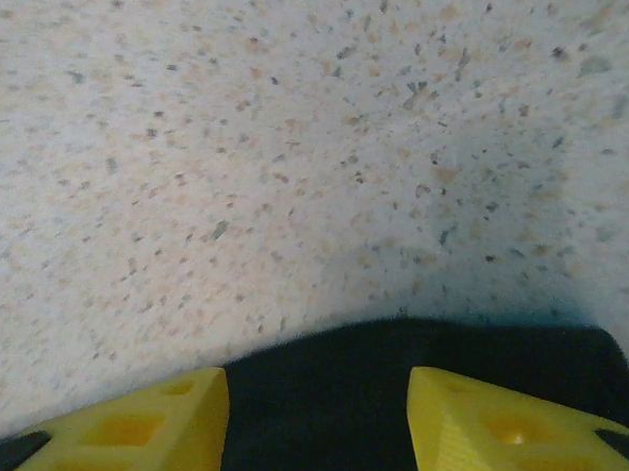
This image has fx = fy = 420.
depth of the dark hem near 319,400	0.11m
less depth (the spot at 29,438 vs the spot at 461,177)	the spot at 29,438
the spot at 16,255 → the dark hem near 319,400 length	0.14m
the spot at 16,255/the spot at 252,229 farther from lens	the spot at 16,255
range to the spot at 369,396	0.11m
